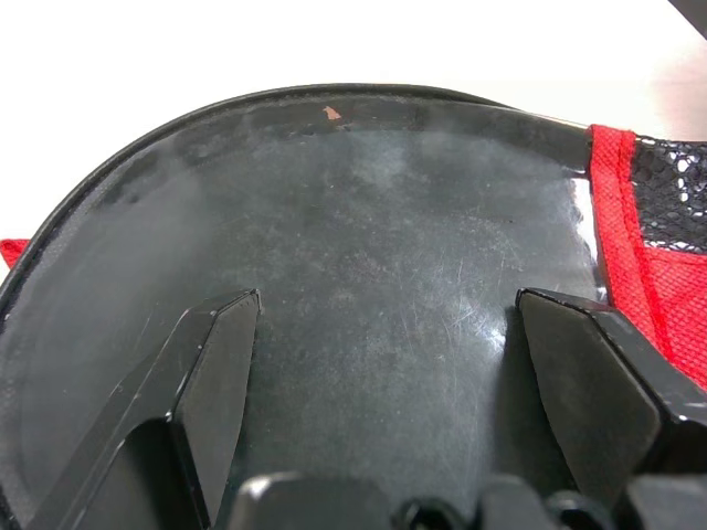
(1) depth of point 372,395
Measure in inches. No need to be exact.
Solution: approx. 4 in
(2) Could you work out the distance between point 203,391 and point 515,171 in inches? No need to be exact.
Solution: approx. 4 in
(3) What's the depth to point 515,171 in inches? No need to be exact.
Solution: approx. 5 in
